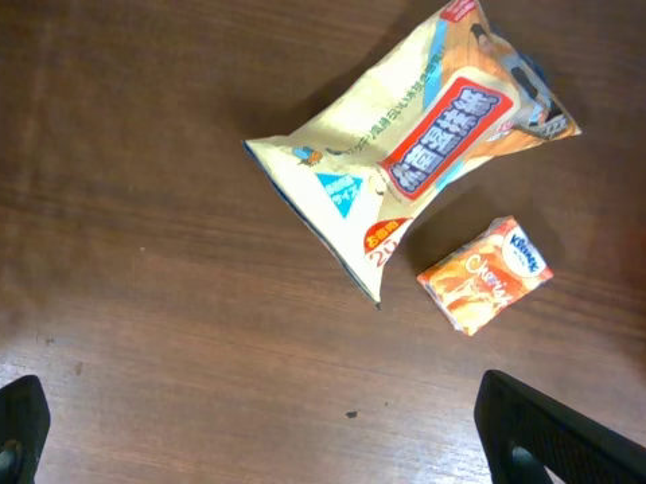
In the image, should the small orange pack move up or down to reach the yellow snack bag at (412, 136)?

up

If we moved the small orange pack instead of the camera, which way sideways would it need to go to be horizontally centred in the photo?

left

Does the small orange pack come in narrower than 9 cm?

yes

